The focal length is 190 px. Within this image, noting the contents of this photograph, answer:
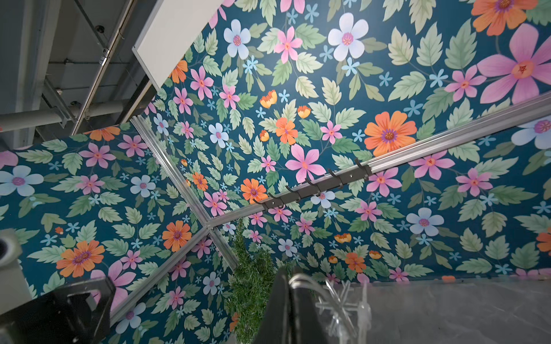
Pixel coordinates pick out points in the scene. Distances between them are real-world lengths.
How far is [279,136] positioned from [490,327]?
67.1 cm

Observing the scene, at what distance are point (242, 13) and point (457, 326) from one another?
910mm

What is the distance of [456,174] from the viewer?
1.502 feet

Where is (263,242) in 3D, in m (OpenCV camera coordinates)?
(-0.095, 0.316, 0.864)

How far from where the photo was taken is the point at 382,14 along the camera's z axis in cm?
39.0

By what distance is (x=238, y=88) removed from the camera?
0.592 metres

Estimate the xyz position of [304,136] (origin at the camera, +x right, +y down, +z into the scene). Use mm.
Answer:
(59, -87, 572)

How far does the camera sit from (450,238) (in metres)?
0.526

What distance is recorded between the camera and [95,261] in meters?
0.624

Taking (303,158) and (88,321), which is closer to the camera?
(88,321)

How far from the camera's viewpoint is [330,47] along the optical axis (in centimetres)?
44.9

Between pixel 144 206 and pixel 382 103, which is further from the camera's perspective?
pixel 144 206

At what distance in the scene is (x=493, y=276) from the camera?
0.514m

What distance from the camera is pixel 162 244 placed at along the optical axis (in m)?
0.788

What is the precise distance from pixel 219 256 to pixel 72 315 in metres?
0.869

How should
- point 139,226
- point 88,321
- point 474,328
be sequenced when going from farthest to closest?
1. point 139,226
2. point 474,328
3. point 88,321

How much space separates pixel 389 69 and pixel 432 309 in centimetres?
59.9

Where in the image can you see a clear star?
(343, 304)
